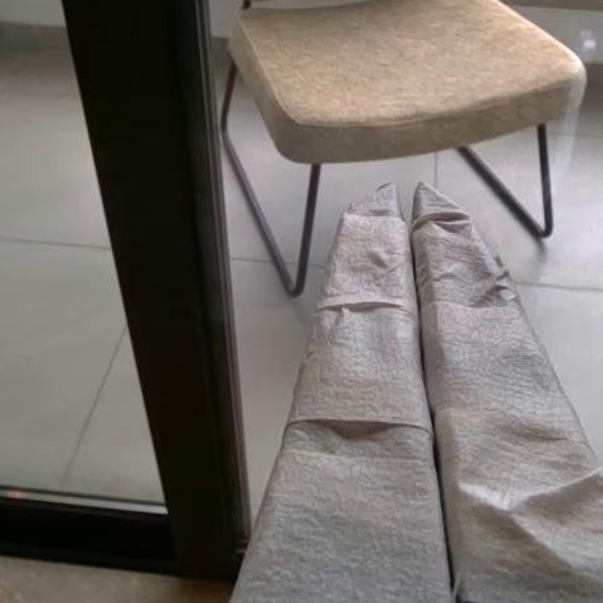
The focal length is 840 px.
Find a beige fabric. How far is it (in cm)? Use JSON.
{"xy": [416, 72], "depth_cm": 160.3}
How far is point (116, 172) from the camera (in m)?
0.764
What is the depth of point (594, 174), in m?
2.002
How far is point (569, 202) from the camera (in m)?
1.926
